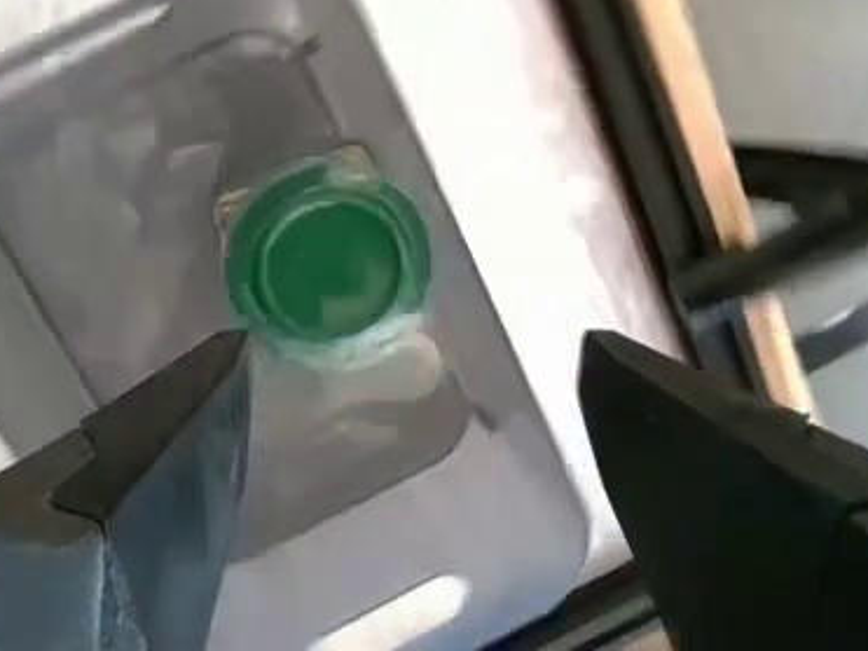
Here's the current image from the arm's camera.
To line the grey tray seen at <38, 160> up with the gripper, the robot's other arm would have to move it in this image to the right.
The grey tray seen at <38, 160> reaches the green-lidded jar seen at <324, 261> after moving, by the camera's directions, 9.9 centimeters right, 3.0 centimeters down and 9.9 centimeters back.
